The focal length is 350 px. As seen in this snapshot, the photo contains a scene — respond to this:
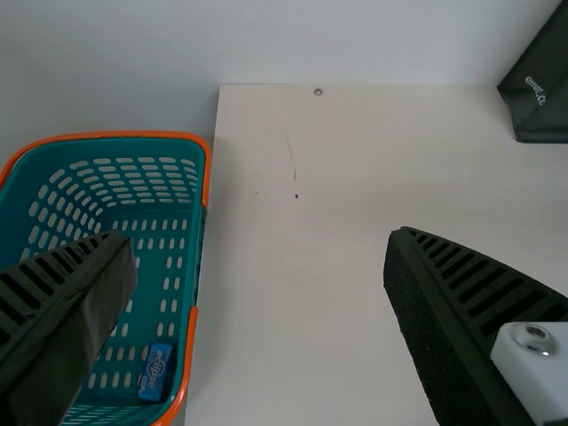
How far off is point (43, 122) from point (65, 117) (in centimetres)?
4.8

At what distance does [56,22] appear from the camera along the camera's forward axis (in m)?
0.504

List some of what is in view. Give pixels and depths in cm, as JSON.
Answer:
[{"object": "teal basket", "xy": [202, 160], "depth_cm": 45.8}, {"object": "small blue box", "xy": [156, 371], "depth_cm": 50.0}]

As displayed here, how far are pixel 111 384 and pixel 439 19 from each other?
725 millimetres

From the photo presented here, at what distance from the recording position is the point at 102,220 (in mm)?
622

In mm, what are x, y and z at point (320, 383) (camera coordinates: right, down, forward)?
(41, 199, 390)

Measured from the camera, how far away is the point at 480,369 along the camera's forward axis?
0.214ft

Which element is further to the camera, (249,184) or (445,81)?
(445,81)

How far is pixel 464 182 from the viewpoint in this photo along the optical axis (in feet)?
1.678

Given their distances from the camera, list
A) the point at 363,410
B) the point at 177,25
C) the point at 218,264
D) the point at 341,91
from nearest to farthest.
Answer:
the point at 363,410
the point at 218,264
the point at 177,25
the point at 341,91

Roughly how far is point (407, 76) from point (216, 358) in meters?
0.532

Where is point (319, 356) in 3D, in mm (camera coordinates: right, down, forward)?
(42, 174, 403)

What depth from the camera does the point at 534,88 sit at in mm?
514

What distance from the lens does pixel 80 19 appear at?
0.500 meters

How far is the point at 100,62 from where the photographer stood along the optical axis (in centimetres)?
56.3

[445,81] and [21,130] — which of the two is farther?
[21,130]

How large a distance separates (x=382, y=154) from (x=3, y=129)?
0.718 m

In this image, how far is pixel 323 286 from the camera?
44.1 cm
